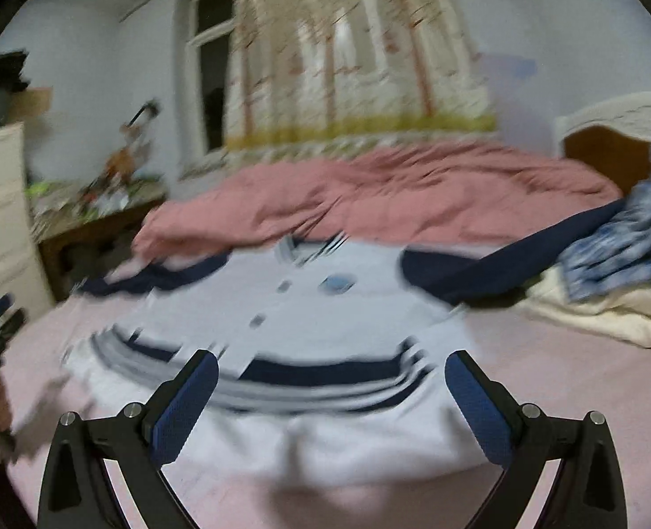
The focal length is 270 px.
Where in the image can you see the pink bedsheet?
(555, 395)

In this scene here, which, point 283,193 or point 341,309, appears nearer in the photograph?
point 341,309

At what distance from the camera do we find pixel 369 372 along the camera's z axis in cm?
26.4

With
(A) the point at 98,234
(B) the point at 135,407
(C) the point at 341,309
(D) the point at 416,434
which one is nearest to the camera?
(B) the point at 135,407

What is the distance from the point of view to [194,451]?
6.81 inches

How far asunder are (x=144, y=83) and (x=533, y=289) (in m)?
2.283

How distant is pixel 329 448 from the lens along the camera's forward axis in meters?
0.175

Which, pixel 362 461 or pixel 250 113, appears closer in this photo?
pixel 362 461

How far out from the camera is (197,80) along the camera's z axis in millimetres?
1405

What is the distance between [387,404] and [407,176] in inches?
30.08

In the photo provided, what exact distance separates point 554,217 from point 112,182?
2.095 m

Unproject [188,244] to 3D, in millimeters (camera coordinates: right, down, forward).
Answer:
(-437, -66, 794)

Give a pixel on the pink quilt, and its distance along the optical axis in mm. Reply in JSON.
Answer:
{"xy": [377, 196], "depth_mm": 759}

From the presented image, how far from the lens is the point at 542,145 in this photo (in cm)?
101.1

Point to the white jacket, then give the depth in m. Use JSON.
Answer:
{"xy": [315, 329], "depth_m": 0.365}

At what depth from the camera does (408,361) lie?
0.270 meters

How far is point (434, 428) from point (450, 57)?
1.458 m

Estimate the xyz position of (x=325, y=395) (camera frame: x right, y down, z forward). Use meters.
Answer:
(0.000, 0.122, 0.234)

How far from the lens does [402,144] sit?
110.3 centimetres

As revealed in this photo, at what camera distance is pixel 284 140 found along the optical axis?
121.6 centimetres
